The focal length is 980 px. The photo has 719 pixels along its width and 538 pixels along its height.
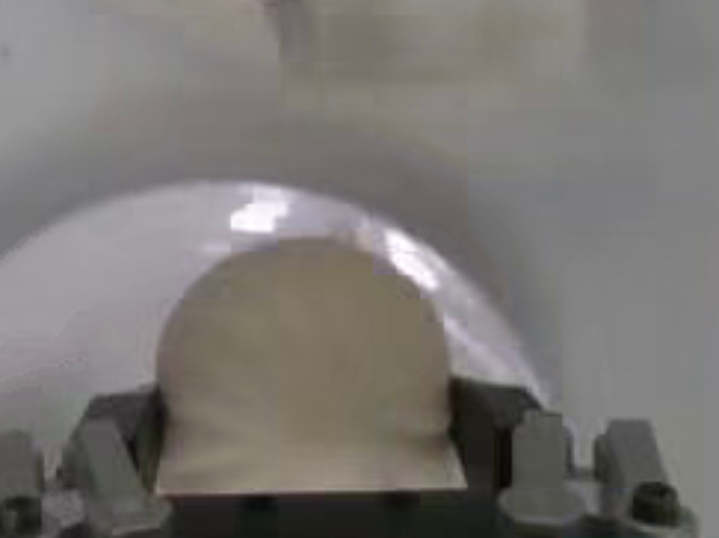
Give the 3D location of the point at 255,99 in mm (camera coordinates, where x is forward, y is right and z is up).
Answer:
(452, -49, 80)

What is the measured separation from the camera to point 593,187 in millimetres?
494

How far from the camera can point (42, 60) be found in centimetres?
42.8

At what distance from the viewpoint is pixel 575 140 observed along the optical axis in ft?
1.61

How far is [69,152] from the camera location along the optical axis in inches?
16.93

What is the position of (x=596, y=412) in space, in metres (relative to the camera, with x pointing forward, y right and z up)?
(0.490, 0.114, -0.069)

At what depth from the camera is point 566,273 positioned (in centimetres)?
48.9

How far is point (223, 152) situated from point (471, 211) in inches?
4.87

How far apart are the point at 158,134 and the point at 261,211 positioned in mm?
63

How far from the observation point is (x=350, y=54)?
0.27 m

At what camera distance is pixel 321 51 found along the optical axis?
10.53 inches

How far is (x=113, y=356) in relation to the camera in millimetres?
426

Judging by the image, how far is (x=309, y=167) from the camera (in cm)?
45.8

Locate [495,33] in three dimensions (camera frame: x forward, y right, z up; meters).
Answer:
(0.272, 0.038, 0.066)

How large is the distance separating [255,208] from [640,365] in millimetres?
210

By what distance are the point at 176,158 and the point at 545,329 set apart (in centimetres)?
19.6

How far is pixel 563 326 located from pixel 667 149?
0.350 feet

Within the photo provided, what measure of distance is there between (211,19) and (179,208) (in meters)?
0.10
